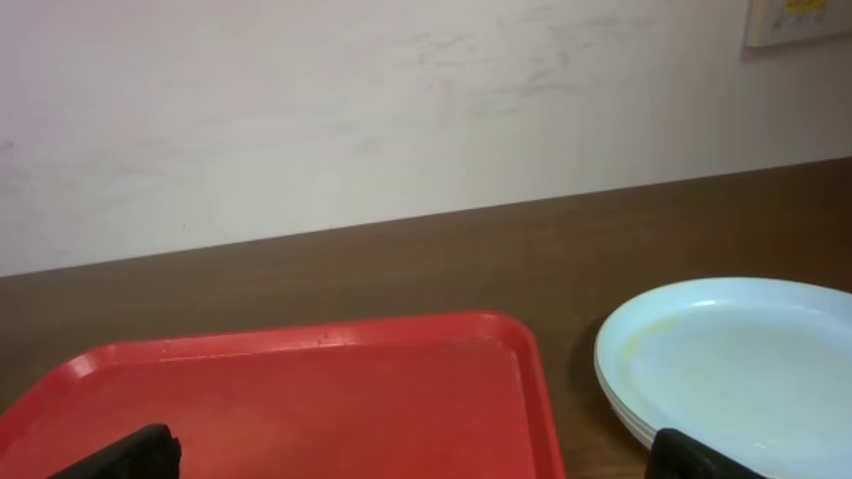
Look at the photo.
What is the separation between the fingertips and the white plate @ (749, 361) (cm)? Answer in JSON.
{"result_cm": 31.6}
